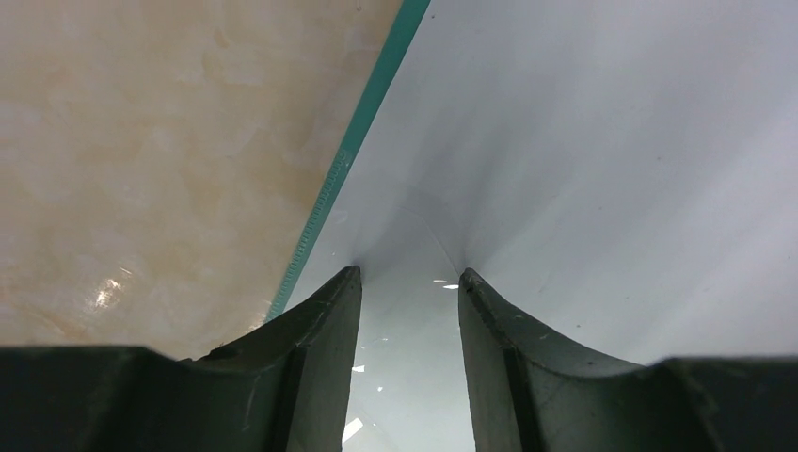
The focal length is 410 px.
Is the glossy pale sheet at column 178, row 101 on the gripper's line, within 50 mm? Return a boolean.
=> false
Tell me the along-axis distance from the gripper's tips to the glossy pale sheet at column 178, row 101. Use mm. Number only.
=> 31
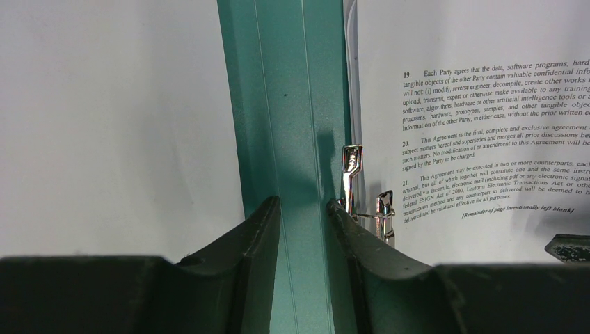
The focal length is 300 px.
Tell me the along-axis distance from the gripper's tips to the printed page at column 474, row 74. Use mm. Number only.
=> 63
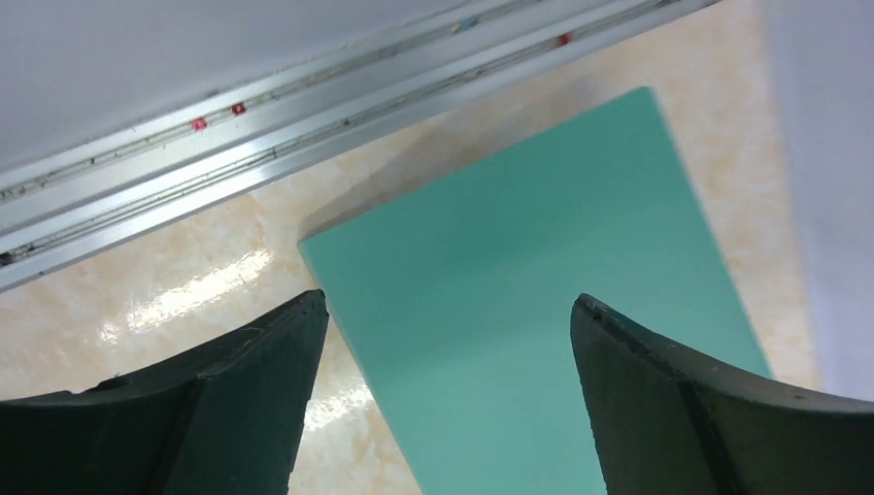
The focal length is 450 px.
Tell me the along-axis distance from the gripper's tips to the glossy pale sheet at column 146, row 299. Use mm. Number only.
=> 81
